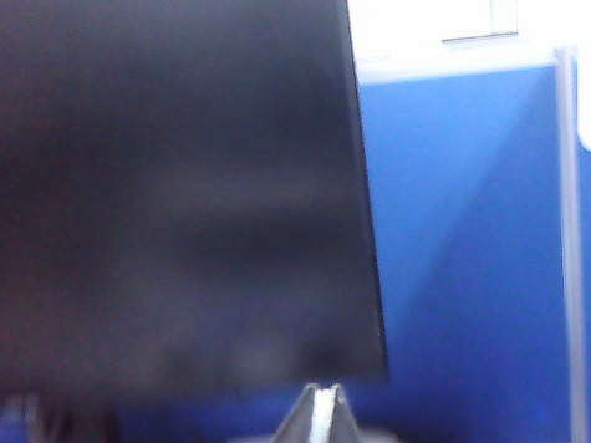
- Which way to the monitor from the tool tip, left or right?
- Left.
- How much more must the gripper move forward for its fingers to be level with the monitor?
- 0.321 meters.
